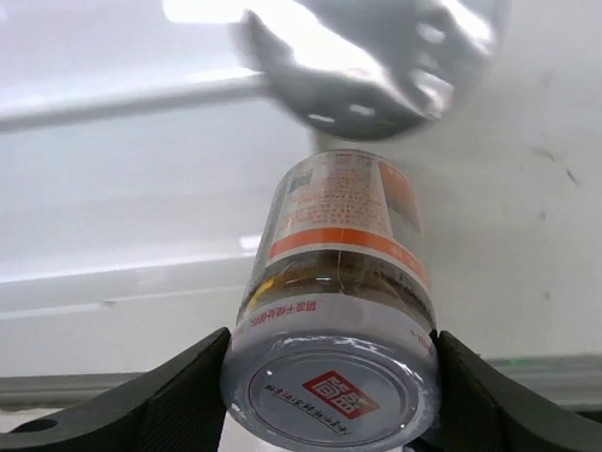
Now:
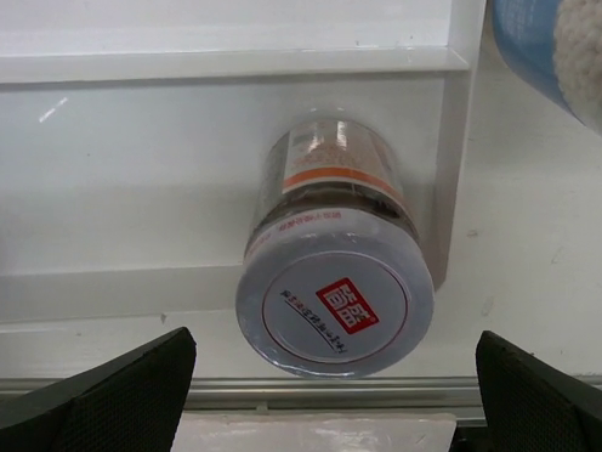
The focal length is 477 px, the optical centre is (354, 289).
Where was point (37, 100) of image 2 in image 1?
[8, 139]
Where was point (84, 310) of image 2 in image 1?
[50, 302]
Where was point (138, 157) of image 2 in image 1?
[86, 177]
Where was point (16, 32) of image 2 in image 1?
out of view
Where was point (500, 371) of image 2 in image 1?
on the gripper
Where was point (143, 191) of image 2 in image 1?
[94, 205]
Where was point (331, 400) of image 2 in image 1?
hidden
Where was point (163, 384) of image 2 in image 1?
on the gripper
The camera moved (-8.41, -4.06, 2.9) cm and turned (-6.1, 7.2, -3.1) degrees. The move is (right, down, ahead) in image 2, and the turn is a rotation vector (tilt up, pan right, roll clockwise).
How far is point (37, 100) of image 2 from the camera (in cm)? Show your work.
In image 1: (8, 139)
Lens distortion: small
Corrected for the turn = (8, 139) rotated by (6.1, -7.2, 3.1) degrees = (-101, 37)
Disparity in x = -101 − 37 = -138 px
Pixels from centre = -101 − 354 = -455 px
Depth = (focal length × move right − pixels from centre × move ahead) / disparity = (477 × (-8.41) − (-455) × 2.9) / (-138) = (-4011.57 − (-1319.5)) / (-138) = -2692.07 / (-138) = 19.5 cm
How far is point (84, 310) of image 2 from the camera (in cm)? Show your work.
In image 1: (50, 302)
Lens distortion: small
Corrected for the turn = (50, 302) rotated by (6.1, -7.2, 3.1) degrees = (-43, 230)
Disparity in x = -43 − 84 = -127 px
Pixels from centre = -43 − 354 = -397 px
Depth = (focal length × move right − pixels from centre × move ahead) / disparity = (477 × (-8.41) − (-397) × 2.9) / (-127) = (-4011.57 − (-1151.3)) / (-127) = -2860.27 / (-127) = 22.5 cm
